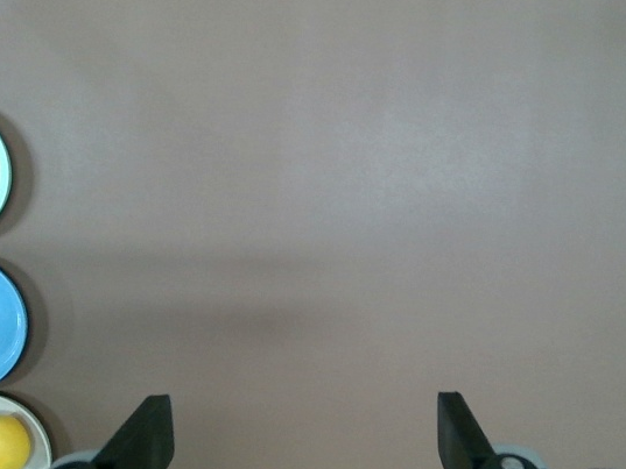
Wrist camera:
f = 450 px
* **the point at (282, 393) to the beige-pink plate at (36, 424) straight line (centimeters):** 35
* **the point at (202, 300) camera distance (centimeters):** 64
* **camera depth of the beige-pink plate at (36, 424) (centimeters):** 65
